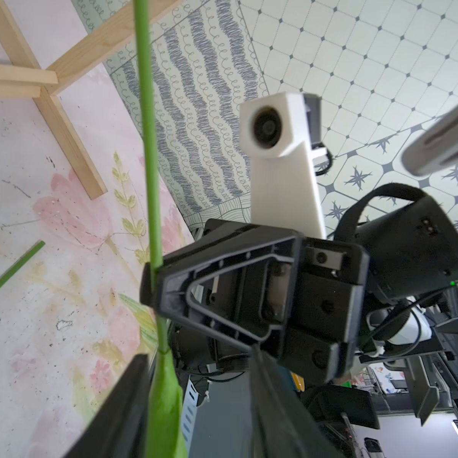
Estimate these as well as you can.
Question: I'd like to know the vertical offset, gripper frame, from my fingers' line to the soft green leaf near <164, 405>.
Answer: Approximately 18 mm down.

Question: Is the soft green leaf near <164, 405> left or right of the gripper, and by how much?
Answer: Roughly 14 mm left for the soft green leaf near <164, 405>.

